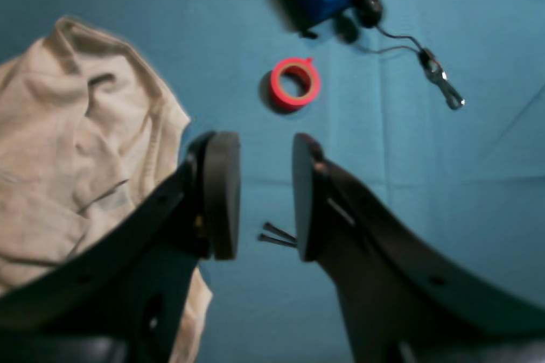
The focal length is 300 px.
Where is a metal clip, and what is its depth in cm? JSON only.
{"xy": [436, 74], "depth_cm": 31.5}
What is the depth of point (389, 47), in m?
0.307
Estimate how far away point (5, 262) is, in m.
0.188
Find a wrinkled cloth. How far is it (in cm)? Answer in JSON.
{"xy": [48, 142], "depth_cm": 20.2}
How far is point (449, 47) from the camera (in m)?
0.326
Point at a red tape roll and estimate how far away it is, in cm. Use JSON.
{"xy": [297, 65], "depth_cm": 25.6}
